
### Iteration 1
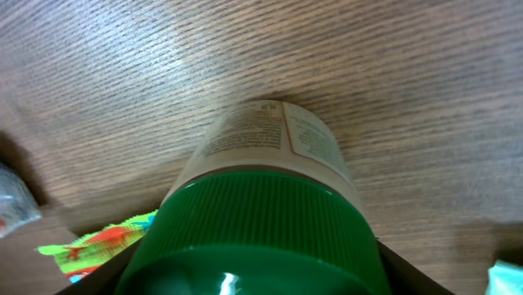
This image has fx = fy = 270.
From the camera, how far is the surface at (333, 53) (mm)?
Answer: About 111 millimeters.
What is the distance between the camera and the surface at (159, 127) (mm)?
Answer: About 142 millimeters.
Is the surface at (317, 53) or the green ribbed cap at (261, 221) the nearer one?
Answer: The green ribbed cap at (261, 221).
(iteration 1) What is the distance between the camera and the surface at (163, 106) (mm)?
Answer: About 136 millimeters.
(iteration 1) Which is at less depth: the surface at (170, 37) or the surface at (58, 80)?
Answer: The surface at (170, 37).

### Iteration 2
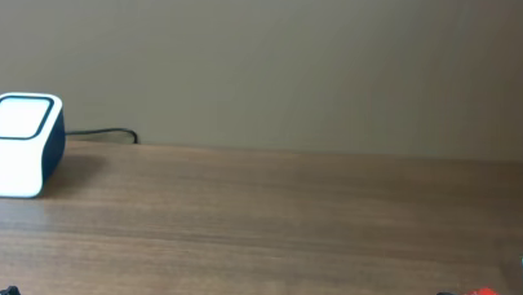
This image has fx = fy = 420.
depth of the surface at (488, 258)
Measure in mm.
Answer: About 451 millimeters.
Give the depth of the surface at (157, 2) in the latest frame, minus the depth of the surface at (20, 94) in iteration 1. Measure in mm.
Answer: 397 millimeters.
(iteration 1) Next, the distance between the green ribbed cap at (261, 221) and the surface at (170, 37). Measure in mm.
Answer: About 100 millimeters.
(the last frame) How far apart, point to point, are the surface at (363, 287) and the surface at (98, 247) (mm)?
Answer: About 252 millimeters.
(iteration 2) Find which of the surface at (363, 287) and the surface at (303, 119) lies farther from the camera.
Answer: The surface at (303, 119).
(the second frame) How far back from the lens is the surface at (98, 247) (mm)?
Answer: About 393 millimeters.
